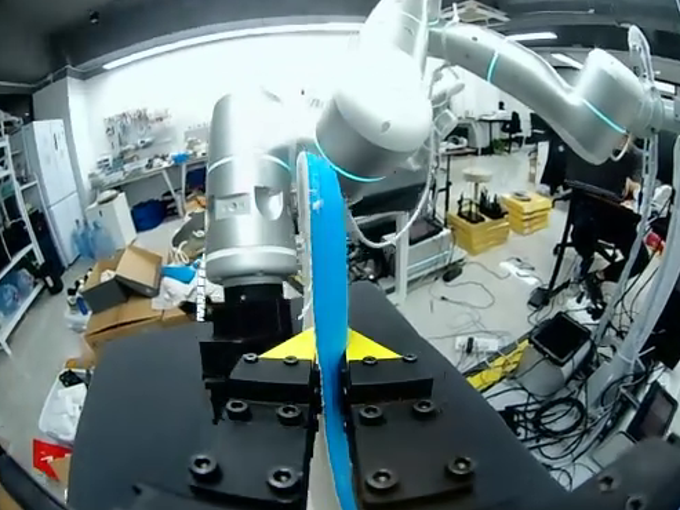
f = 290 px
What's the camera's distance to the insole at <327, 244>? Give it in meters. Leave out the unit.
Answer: 0.09
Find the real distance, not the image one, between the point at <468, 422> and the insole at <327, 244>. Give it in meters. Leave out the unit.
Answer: 0.40
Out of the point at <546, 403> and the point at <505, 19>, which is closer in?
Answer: point at <546, 403>
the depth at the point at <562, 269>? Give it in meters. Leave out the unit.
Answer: 1.67
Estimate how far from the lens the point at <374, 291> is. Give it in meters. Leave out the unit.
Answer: 0.65
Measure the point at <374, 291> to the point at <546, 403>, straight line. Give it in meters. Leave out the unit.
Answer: 0.95
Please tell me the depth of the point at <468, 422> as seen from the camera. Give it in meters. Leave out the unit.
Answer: 0.34
